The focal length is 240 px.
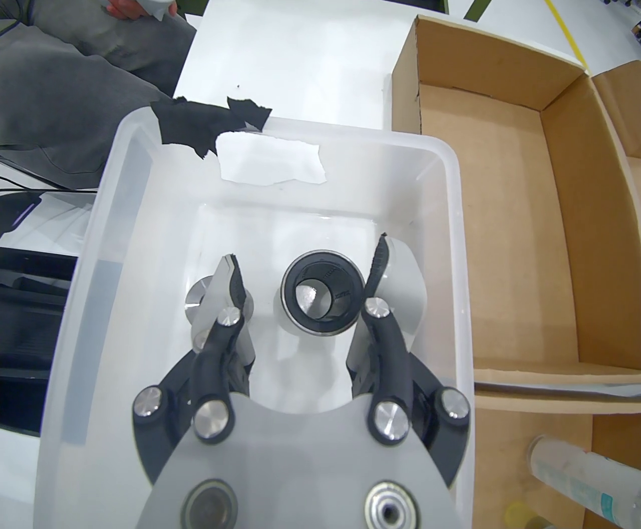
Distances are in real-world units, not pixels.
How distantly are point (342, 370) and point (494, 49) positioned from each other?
35.6cm

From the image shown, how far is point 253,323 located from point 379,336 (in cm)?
14.7

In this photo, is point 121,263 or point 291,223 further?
point 291,223

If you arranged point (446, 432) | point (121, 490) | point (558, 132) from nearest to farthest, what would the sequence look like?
point (446, 432), point (121, 490), point (558, 132)

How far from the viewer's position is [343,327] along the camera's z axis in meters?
0.138

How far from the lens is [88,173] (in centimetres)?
36.7

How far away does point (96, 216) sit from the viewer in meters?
0.115

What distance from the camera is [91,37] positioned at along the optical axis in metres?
0.344

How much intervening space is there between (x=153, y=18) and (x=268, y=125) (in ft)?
1.477

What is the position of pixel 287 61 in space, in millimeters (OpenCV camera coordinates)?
(-31, -232, 275)

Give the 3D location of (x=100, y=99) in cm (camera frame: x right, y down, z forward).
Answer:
(-27.6, -20.2, 28.8)

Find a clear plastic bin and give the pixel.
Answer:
(439, 165)

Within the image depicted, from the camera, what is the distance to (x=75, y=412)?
0.332 feet

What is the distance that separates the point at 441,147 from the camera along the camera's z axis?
0.140 meters

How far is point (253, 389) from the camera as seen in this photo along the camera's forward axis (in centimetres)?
19.1

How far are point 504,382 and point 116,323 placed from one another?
238 mm

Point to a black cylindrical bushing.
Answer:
(323, 298)

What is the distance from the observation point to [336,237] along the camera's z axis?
227mm

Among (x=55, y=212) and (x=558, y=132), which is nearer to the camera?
(x=558, y=132)

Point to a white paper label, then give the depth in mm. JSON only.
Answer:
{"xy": [270, 159], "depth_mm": 162}
